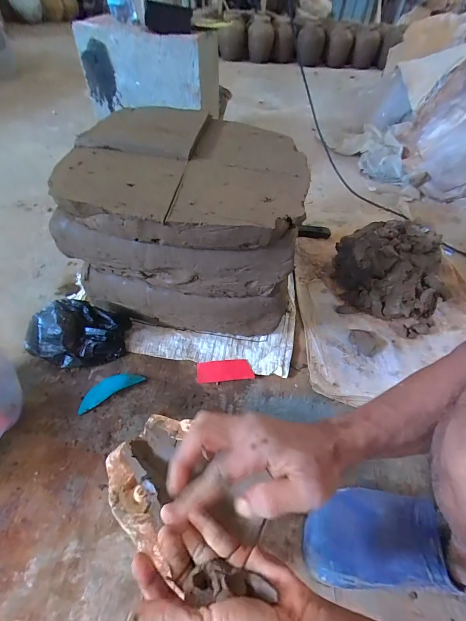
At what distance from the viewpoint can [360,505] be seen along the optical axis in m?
0.417

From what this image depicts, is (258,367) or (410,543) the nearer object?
(410,543)

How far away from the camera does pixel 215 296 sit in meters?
0.550

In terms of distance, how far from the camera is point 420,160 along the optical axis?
42.68 inches

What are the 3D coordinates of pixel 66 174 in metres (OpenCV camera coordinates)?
(-0.262, -0.214, 0.479)

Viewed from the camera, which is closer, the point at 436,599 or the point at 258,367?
the point at 436,599

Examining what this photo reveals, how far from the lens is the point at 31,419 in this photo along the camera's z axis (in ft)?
1.717

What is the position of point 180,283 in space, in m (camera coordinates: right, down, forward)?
(-0.091, -0.046, 0.528)

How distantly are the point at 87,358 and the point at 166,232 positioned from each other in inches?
12.40

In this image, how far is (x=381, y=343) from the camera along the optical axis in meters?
0.648

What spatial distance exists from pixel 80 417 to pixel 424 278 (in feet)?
2.357

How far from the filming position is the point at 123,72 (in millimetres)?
905

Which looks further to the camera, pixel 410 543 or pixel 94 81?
pixel 94 81

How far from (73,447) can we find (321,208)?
0.924m

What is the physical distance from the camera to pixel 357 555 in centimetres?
37.9

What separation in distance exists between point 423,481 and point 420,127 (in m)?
1.176

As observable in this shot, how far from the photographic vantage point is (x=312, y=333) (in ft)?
2.193

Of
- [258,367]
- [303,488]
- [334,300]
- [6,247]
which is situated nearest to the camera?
[303,488]

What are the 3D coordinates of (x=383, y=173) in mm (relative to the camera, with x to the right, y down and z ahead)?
(557, -507, 1130)

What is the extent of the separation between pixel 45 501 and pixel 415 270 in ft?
2.525

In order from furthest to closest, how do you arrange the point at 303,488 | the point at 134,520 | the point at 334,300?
the point at 334,300, the point at 134,520, the point at 303,488

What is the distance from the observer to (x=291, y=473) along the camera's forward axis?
24.5cm

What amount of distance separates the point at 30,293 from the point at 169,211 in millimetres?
508
